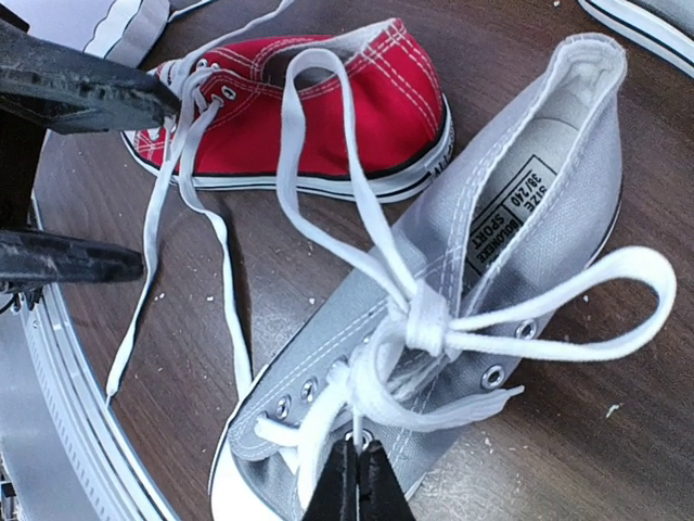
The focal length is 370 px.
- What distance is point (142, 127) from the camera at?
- I'd estimate 2.8 in.
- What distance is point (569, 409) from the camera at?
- I'd estimate 4.9 in.
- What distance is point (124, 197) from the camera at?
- I'd estimate 10.9 in.
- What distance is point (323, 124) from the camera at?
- I'd estimate 5.7 in.
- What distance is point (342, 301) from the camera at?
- I'd estimate 5.0 in.
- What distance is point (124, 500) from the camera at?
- I'd estimate 8.9 in.
